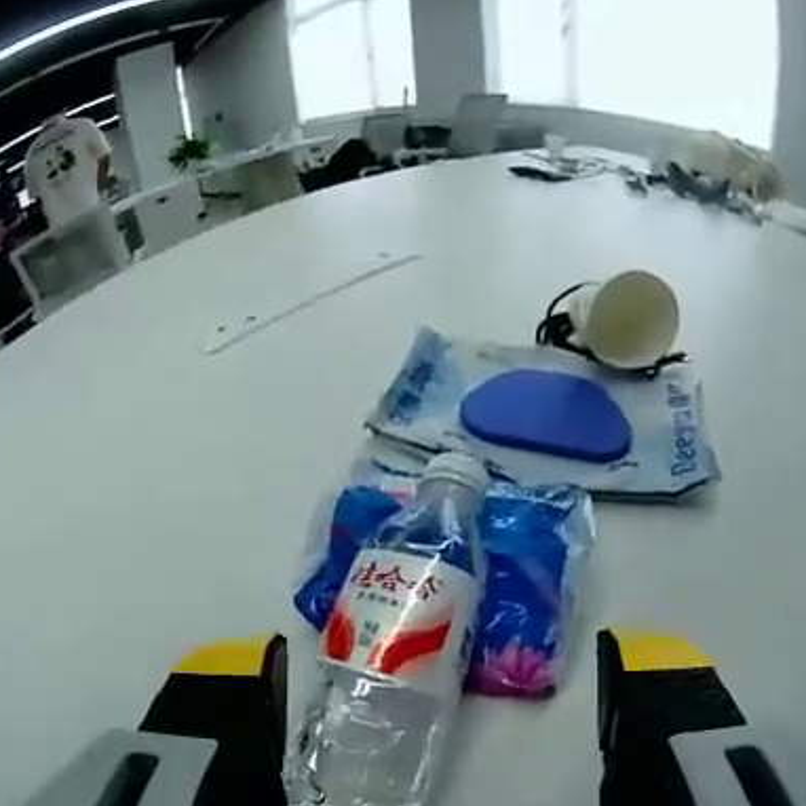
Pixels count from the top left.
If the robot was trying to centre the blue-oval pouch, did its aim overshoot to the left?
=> yes
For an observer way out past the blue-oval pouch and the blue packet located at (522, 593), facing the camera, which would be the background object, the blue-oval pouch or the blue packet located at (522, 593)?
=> the blue packet
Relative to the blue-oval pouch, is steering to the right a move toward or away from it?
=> toward
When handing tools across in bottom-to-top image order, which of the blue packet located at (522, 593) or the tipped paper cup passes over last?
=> the tipped paper cup
